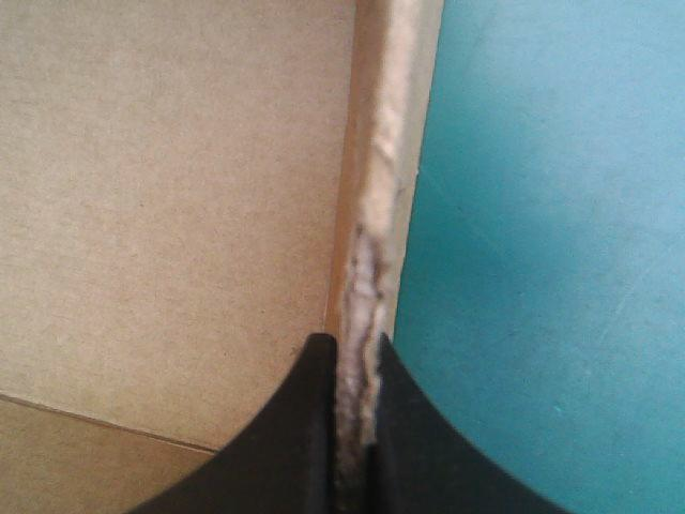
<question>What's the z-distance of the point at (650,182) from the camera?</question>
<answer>15.4 centimetres.</answer>
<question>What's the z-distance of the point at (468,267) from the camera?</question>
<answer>16.7 centimetres.</answer>
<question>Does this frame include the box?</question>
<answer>Yes.</answer>
